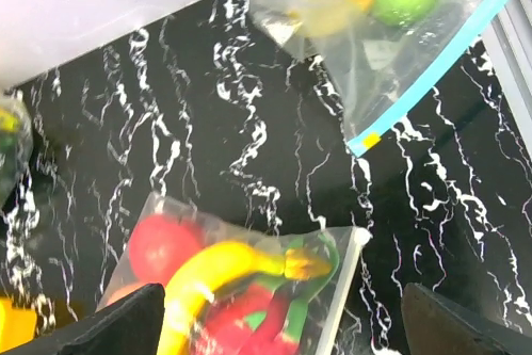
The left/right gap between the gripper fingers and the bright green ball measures 11.5cm right.
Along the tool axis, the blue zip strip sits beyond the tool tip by 21.7cm.
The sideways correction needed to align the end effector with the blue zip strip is 9.7cm right.
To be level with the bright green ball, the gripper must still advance 34.6cm.
